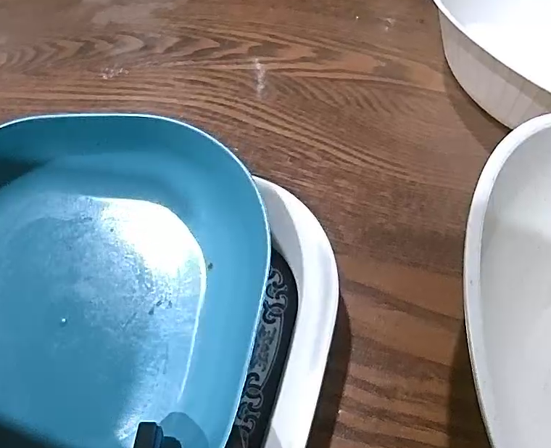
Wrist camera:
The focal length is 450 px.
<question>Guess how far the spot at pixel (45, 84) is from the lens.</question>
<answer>22.2 cm</answer>
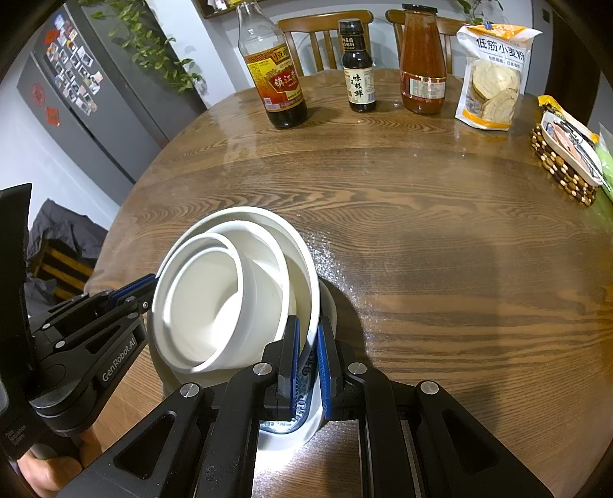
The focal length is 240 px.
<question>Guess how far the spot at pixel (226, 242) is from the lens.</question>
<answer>13.2 cm</answer>
